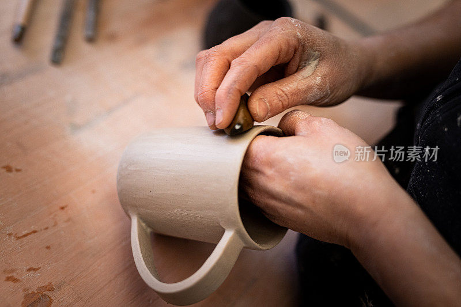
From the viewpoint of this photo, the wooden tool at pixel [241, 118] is 0.307 m away.
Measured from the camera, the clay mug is 0.298 m away.
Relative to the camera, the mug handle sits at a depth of 0.272 m.
